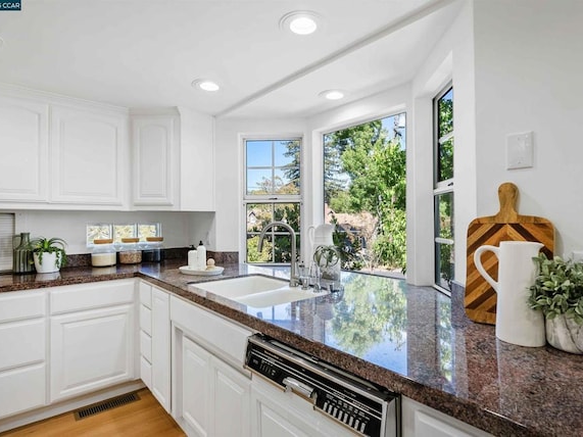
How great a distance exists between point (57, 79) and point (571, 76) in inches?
105

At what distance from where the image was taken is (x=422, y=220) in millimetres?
1906

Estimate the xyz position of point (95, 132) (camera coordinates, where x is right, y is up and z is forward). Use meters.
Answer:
(-1.52, 0.67, 2.57)

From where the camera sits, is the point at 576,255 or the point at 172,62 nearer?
the point at 576,255

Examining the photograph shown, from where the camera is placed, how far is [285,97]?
7.61 ft

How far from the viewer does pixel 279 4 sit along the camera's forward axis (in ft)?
4.43

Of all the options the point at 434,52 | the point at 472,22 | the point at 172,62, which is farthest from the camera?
the point at 172,62

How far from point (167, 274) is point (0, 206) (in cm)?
115

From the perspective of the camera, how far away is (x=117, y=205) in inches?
106

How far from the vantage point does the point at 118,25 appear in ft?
4.98

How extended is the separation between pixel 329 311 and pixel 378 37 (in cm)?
129

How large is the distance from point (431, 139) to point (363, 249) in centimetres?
89

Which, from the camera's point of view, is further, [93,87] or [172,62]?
[93,87]

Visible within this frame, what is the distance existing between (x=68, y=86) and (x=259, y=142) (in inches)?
55.4

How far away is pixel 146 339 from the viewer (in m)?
2.30

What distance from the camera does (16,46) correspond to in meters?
1.72

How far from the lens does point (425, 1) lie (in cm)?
128

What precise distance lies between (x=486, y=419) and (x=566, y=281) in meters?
0.50

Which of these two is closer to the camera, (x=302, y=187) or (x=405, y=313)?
(x=405, y=313)

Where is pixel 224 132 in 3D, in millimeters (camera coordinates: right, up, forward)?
(-595, 767, 2896)

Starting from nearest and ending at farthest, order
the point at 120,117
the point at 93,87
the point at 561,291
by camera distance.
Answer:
the point at 561,291 → the point at 93,87 → the point at 120,117

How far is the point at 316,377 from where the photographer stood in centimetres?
97

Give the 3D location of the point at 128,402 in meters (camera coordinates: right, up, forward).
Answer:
(-1.15, -1.31, 2.34)
